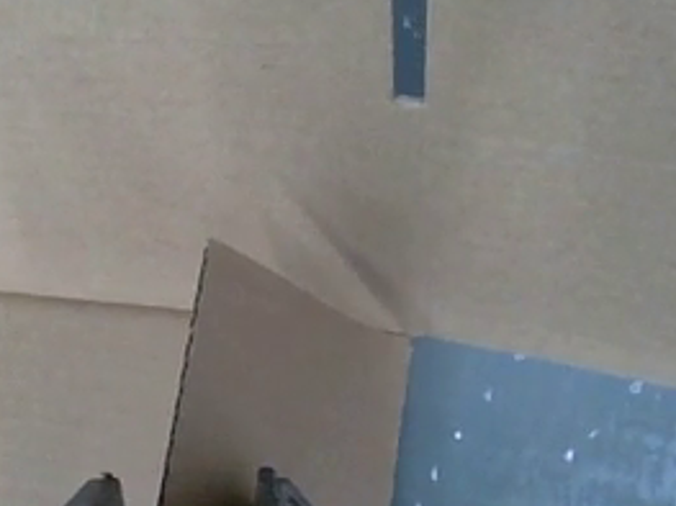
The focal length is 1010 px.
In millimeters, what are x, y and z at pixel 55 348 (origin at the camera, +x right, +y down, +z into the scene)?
(-57, 19, 197)

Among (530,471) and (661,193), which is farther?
(530,471)

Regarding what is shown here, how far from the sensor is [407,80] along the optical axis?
134 millimetres

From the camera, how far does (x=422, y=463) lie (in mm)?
188

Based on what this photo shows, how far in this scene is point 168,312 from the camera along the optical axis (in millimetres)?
195

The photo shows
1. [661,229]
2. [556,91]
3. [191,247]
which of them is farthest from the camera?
[191,247]

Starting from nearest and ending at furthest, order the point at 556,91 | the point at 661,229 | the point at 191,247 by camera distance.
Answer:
the point at 556,91 < the point at 661,229 < the point at 191,247

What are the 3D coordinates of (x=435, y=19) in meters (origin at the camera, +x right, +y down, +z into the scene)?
(0.011, -0.027, 0.125)

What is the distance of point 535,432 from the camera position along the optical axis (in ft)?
0.61

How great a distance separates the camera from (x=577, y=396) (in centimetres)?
18.6

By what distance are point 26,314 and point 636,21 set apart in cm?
12.9

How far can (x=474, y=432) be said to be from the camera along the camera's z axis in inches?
7.38

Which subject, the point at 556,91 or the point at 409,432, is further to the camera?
the point at 409,432

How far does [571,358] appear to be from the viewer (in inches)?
7.32

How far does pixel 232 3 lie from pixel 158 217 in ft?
0.16

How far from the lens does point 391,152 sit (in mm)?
146

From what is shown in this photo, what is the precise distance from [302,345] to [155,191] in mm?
35

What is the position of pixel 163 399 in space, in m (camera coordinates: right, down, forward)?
(-0.034, 0.028, 0.192)

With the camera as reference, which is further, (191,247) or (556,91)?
(191,247)

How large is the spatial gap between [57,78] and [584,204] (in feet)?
0.25

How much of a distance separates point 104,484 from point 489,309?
7.3 cm

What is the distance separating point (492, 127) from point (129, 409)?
3.68 inches

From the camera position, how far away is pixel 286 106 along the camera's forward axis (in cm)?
14.1
